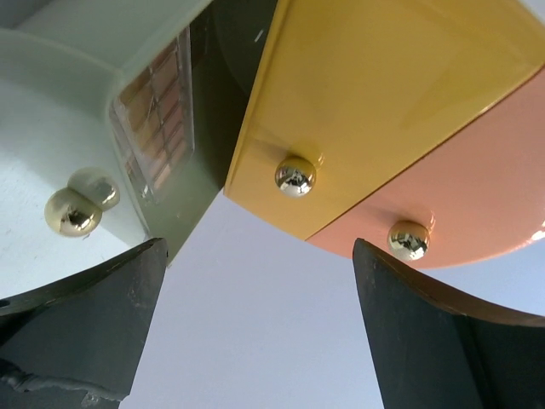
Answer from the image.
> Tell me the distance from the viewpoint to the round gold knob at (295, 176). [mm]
181 mm, roughly.
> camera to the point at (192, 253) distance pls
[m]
Around 0.504 m.
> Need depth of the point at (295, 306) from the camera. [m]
About 0.511 m from the camera.
